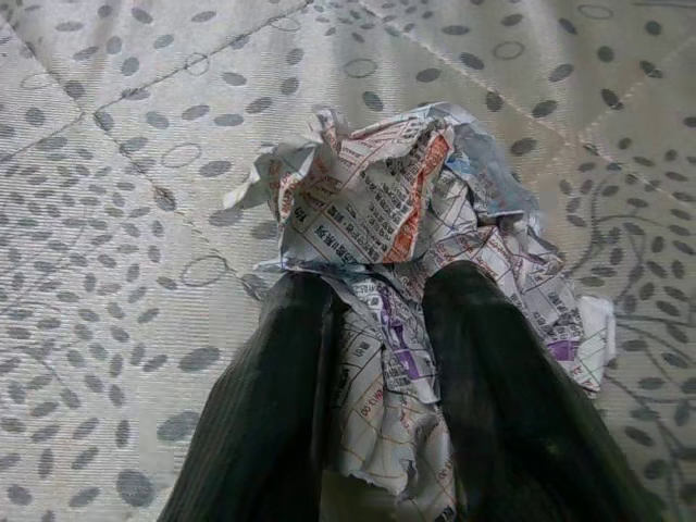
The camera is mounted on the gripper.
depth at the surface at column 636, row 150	12 centimetres
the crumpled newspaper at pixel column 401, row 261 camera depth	10 centimetres
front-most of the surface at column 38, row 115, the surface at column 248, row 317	the surface at column 248, row 317
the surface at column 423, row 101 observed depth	13 centimetres
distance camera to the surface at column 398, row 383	9 centimetres
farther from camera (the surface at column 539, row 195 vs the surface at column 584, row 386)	the surface at column 539, row 195
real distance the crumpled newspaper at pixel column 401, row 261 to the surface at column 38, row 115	11 centimetres
